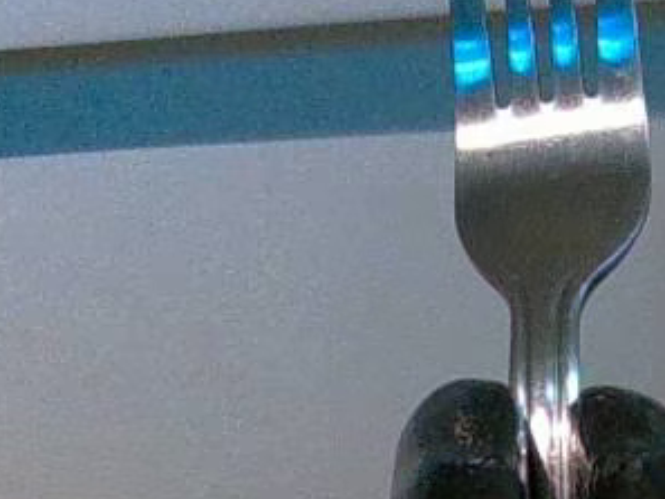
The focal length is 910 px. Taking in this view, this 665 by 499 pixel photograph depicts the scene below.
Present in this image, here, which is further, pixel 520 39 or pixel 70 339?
pixel 70 339

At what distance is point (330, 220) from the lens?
29.9 centimetres

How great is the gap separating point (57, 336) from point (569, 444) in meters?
0.323

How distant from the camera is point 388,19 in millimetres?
241

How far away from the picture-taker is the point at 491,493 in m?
0.071

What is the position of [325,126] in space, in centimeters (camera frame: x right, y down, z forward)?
(-0.1, -3.6, 28.0)

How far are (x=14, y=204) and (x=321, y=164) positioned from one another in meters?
0.122

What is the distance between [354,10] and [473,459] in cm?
18.4

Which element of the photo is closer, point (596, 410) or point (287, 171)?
point (596, 410)

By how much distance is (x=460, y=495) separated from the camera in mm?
70

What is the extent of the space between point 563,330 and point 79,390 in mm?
326

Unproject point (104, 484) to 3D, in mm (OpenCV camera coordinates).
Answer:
(-105, 110, 429)

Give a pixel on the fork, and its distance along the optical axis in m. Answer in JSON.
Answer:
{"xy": [545, 162], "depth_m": 0.111}

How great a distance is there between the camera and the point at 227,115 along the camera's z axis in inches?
11.41

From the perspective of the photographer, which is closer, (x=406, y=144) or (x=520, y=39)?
(x=520, y=39)

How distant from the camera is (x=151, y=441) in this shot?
15.75 inches

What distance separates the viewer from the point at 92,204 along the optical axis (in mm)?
331

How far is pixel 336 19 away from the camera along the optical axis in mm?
245
